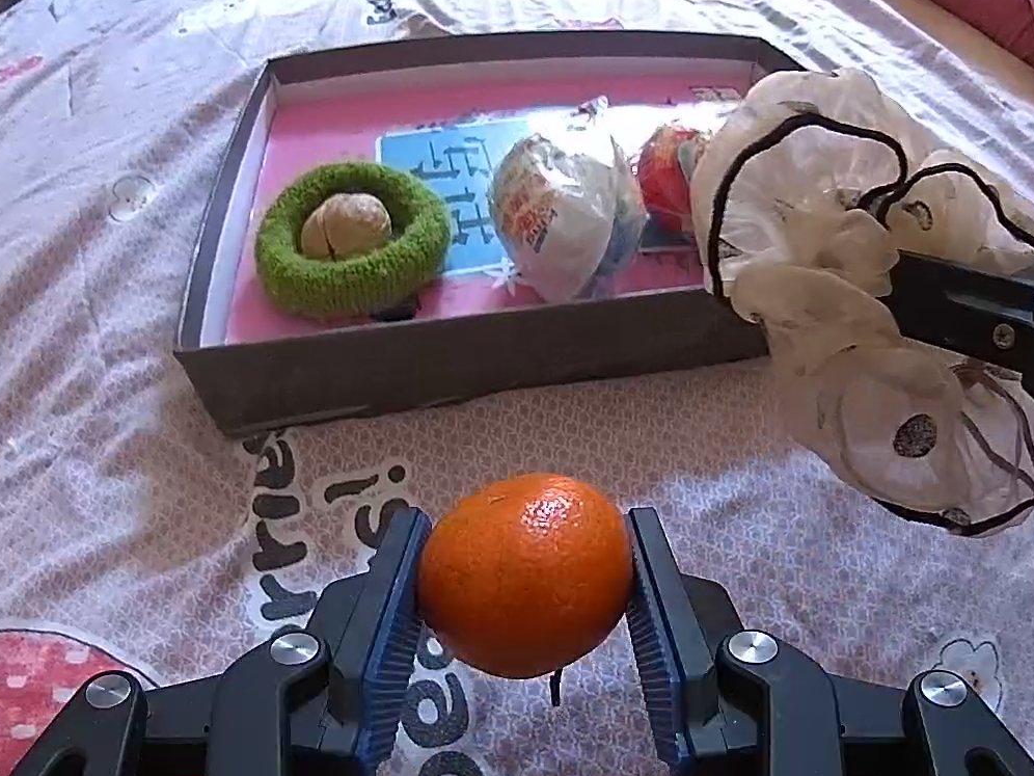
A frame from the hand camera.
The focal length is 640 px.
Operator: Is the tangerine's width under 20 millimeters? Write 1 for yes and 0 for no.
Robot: 0
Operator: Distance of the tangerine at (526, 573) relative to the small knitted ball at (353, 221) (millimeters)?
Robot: 153
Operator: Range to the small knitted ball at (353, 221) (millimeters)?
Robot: 210
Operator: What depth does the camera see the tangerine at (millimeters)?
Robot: 94
